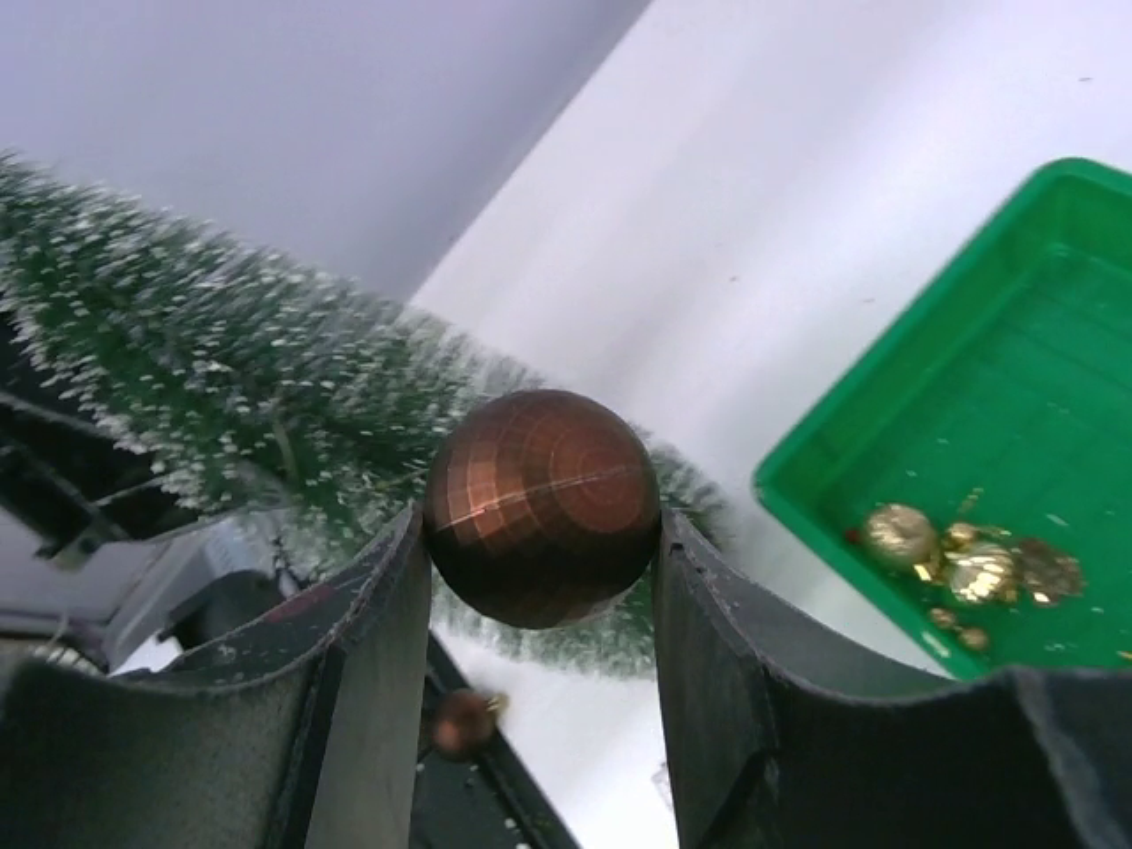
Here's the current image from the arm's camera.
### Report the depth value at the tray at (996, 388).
About 39.7 cm.

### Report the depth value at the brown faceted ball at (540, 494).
About 12.7 cm.

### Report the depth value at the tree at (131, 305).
About 20.0 cm.

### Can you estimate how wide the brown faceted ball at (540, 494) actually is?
About 4.6 cm.

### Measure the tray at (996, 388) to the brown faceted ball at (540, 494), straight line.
About 37.2 cm.

